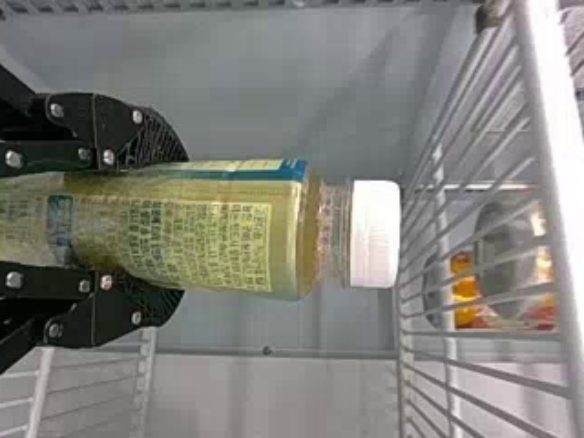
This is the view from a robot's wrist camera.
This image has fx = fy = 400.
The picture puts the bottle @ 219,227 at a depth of 139 millimeters.
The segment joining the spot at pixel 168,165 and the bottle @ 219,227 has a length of 40 millimeters.
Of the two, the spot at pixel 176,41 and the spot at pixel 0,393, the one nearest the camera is the spot at pixel 176,41.
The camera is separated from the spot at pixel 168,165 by 160 millimeters.
